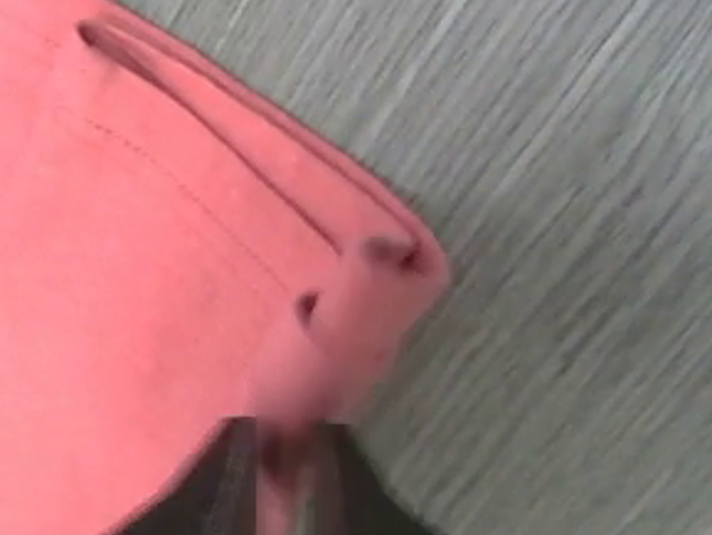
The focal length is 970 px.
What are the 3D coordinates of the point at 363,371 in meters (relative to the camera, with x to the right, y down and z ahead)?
(0.001, 0.022, 0.200)

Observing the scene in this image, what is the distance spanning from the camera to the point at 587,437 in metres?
0.185

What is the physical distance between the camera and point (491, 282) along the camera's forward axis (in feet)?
0.623

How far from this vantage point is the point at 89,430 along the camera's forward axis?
8.95 inches

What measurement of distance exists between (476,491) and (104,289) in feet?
0.318

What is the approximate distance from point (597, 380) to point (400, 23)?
7.9 centimetres

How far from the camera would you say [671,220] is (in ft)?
0.581

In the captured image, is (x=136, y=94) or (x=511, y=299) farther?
(x=136, y=94)

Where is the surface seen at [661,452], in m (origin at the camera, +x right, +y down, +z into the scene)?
(0.056, 0.034, 0.180)

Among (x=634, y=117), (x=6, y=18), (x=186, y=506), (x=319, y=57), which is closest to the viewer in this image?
(x=186, y=506)

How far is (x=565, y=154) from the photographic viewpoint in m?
0.183

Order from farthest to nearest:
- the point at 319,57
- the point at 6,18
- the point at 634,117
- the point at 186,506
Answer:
the point at 6,18 → the point at 319,57 → the point at 634,117 → the point at 186,506

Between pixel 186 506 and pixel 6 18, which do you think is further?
pixel 6 18

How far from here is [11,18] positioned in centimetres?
22.8

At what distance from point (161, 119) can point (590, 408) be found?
0.109 m

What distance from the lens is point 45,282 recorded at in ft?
0.751

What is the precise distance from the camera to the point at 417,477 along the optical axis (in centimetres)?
19.8

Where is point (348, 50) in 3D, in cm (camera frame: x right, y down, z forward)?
(-0.2, -4.3, 19.8)

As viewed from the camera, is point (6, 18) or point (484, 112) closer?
point (484, 112)

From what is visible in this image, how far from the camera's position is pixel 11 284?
233 millimetres

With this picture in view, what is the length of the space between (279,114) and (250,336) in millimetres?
48

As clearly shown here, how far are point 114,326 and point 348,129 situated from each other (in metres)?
0.073
